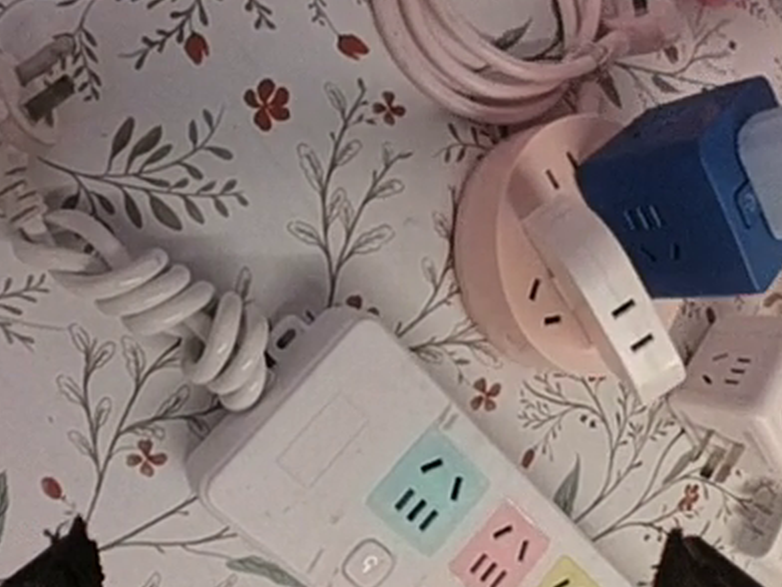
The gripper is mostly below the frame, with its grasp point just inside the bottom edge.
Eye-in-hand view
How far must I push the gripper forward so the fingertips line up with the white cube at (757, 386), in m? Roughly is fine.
Roughly 0.14 m
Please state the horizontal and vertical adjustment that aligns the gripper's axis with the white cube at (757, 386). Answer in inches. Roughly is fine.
Right by 6 in, down by 3 in
